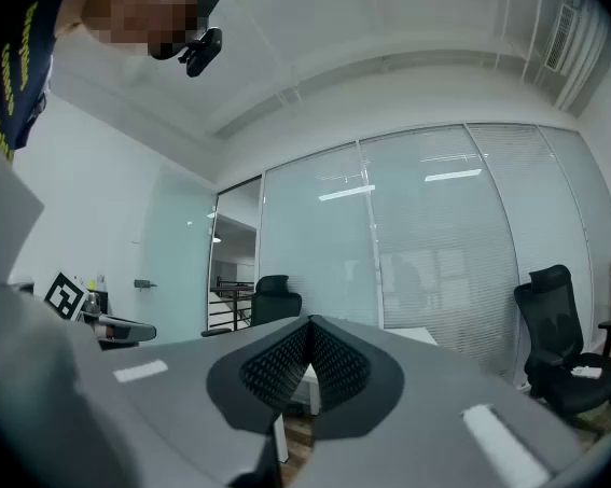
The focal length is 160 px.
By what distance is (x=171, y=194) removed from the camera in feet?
5.415

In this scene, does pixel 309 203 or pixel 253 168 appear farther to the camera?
pixel 253 168

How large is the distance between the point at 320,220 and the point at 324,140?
0.916m

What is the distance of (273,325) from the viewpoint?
94mm

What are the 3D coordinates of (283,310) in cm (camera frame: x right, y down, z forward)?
(-16.9, 51.7, 120.9)

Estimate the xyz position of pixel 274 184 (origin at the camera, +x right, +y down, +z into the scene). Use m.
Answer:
(-0.346, -0.647, 1.701)

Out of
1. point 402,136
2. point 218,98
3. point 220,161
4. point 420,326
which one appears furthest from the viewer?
point 220,161

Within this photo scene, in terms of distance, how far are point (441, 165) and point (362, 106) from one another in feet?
3.686

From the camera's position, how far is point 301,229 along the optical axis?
144.5 centimetres

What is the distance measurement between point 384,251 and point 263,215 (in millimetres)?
1223

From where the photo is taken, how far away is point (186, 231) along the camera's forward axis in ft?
5.948

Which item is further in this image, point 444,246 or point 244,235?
point 244,235

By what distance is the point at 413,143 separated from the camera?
1.112m

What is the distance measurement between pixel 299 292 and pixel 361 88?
246.9cm

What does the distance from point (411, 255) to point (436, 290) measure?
0.975ft

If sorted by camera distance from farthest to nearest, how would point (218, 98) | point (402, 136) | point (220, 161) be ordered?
point (220, 161)
point (218, 98)
point (402, 136)

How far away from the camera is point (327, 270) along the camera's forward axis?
127.1 centimetres

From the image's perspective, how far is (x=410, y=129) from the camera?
1128mm

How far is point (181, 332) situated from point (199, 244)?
1138mm

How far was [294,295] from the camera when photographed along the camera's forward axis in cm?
122.8

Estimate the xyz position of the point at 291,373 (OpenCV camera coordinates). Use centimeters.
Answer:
(-0.9, 7.9, 8.4)

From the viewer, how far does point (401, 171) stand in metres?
1.128

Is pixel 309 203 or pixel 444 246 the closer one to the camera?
pixel 444 246
